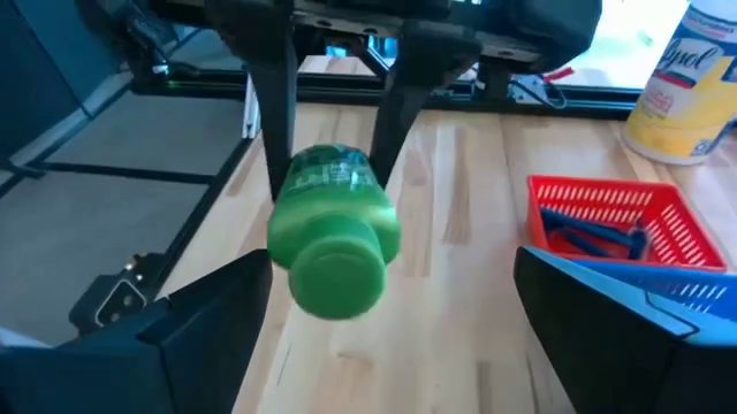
From the point of view of a person staring straight into this camera, is the red basket at pixel (607, 201) toward their right or left?
Answer: Left.
If the red basket at pixel (607, 201) gets towed away from the middle of the image, which side goes last, left or right?
Answer: Left.
